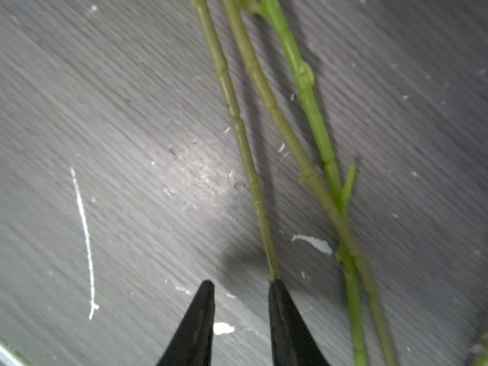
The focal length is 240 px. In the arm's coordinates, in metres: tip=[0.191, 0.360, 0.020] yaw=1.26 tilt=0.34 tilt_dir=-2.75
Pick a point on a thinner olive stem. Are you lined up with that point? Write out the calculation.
Thinner olive stem: at (198, 0)
Spot straight below the gripper: (245, 275)
Offset right in the picture ≈ -0.016 m
Offset up in the picture ≈ 0.101 m
Picture right, in the arm's axes = (cos(yaw), sin(yaw)) = (cos(1.26), sin(1.26)) = (0.306, 0.952)
Picture up, in the arm's axes = (-sin(yaw), cos(yaw)) = (-0.952, 0.306)
Move = offset right × picture right + offset up × picture up = -0.016 × (0.306, 0.952) + 0.101 × (-0.952, 0.306) = (-0.101, 0.016) m
Goal = tip + move = (0.191, 0.360) + (-0.101, 0.016) = (0.090, 0.376) m
Distance to move = √((-0.101)² + 0.016²) = 0.102 m
Lined up (within 0.02 m)? 0.102 ≥ 0.02, so no
